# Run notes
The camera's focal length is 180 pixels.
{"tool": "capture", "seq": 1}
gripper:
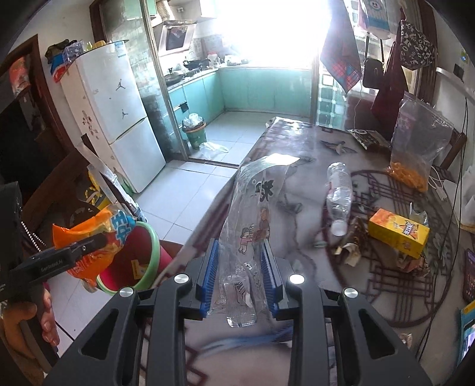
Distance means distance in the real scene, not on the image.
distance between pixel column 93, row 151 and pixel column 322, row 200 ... 0.71 m.
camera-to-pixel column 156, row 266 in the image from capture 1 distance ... 0.40 m.
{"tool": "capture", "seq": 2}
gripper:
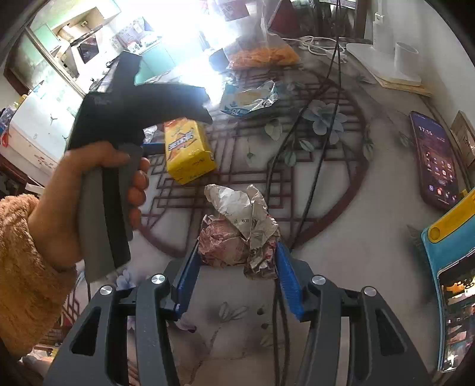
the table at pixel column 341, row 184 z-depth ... 0.18 m.
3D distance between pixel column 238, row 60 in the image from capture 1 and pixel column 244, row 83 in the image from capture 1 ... 0.43 m.
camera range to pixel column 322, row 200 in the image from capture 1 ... 0.38 m.
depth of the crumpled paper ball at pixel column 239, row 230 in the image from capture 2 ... 0.11 m.
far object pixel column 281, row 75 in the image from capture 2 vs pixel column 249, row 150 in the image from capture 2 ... Pixel column 281, row 75 in the image from capture 2.
